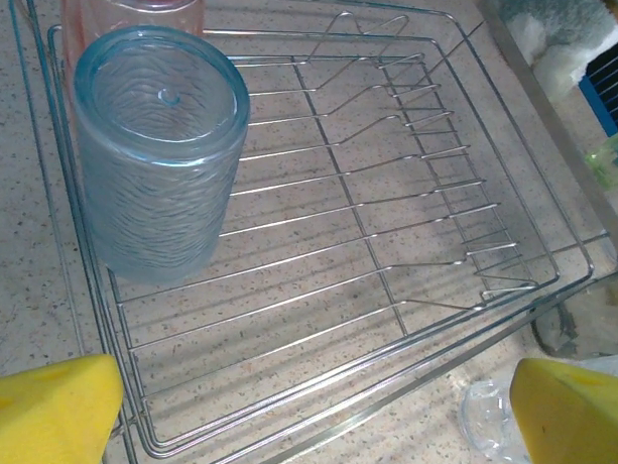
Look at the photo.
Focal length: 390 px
[INFO] nearest pick (the point at (x=242, y=448), the point at (x=146, y=61)): The point at (x=146, y=61)
[INFO] lens-to-point at (x=295, y=96) distance: 39.6cm
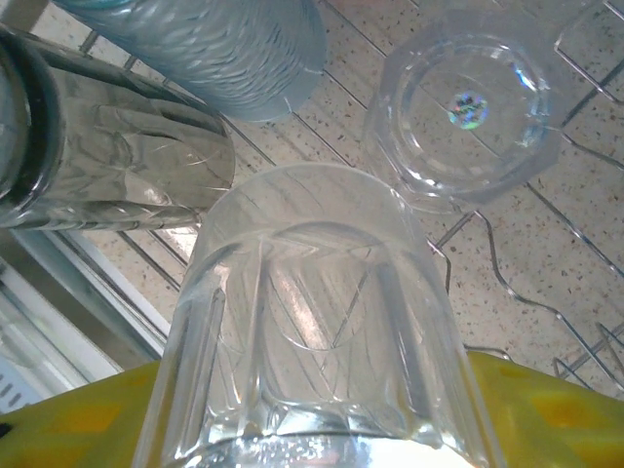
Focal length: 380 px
[INFO] nearest pick (the point at (x=325, y=107), the point at (x=140, y=17)): The point at (x=140, y=17)
[INFO] lens-to-point at (x=315, y=44) distance: 19.8cm
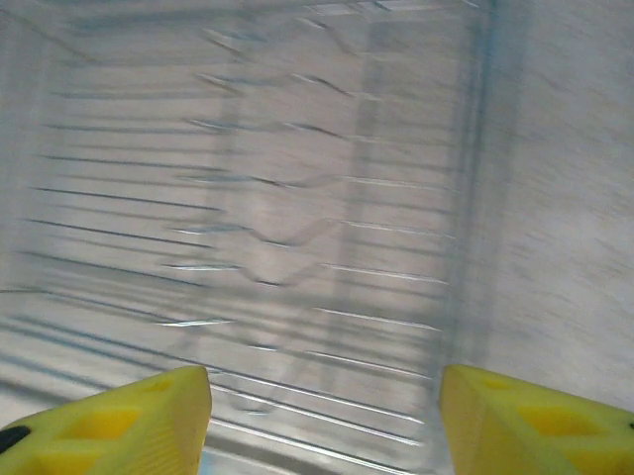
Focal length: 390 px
[INFO] nearest pick (the point at (x=257, y=220), the point at (x=440, y=284)): The point at (x=440, y=284)
[INFO] lens-to-point at (x=581, y=36) distance: 26.2cm
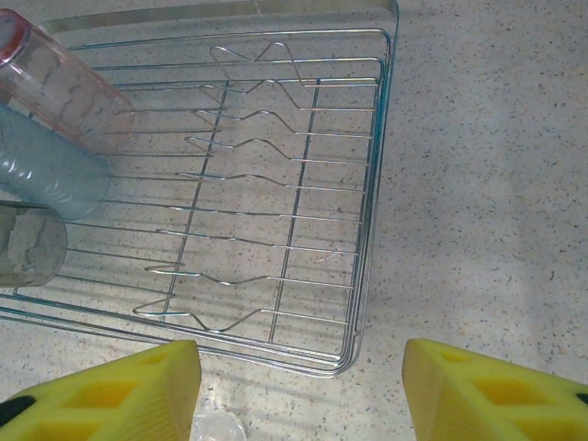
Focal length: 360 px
[INFO] lens-to-point at (x=62, y=254) distance: 40.1cm
